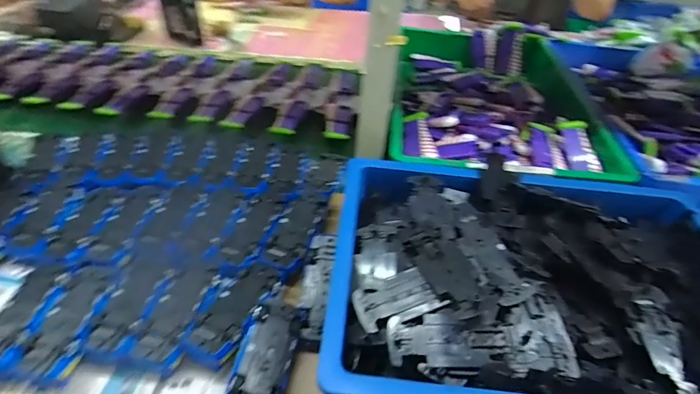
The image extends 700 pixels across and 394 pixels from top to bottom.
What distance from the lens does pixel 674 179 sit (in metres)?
0.63

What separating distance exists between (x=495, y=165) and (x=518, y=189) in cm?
4.7

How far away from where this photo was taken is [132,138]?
687 millimetres

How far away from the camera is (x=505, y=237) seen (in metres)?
0.48

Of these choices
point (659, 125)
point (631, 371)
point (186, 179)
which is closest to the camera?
point (631, 371)

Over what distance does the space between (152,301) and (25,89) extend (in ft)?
2.15

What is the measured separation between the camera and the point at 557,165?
0.65 m

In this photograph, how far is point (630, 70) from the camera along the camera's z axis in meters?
1.01

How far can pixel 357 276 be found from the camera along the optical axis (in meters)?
0.43

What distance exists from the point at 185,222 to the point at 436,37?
76.1 cm

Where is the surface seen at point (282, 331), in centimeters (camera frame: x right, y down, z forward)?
(-7.2, 14.3, 44.2)

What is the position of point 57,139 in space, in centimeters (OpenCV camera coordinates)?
(-47.6, -9.3, 67.4)

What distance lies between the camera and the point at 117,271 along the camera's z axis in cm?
49.5

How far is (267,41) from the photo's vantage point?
1126mm

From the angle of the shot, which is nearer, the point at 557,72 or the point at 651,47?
the point at 557,72

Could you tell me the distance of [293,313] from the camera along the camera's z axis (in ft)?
1.51

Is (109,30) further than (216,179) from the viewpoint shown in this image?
Yes

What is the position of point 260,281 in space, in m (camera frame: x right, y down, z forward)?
(-0.107, 0.100, 0.495)

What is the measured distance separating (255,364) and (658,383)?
41.7 centimetres

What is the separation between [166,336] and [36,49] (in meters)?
0.91

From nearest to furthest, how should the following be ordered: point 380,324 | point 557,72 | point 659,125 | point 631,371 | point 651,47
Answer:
1. point 380,324
2. point 631,371
3. point 659,125
4. point 557,72
5. point 651,47

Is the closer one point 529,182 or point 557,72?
point 529,182

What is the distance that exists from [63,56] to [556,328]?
3.661ft
